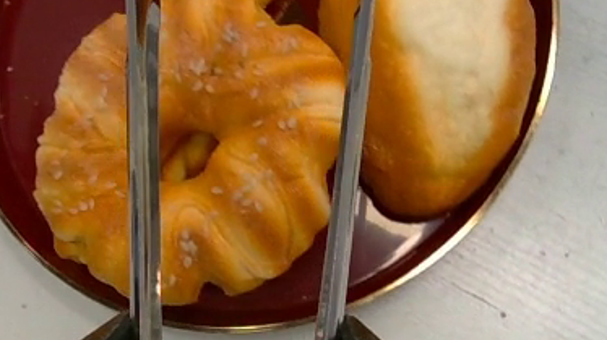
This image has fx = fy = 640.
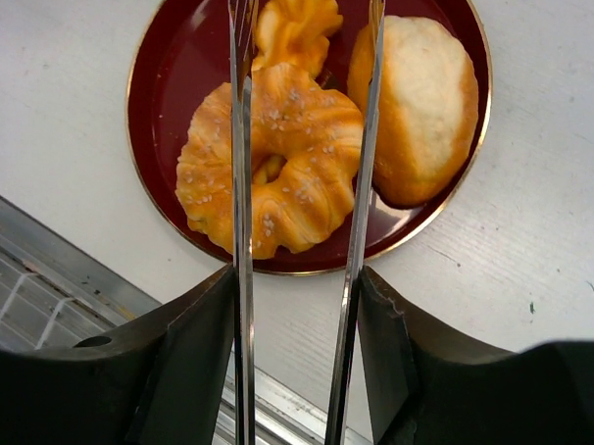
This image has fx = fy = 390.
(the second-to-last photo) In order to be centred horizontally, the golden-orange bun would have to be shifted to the left.
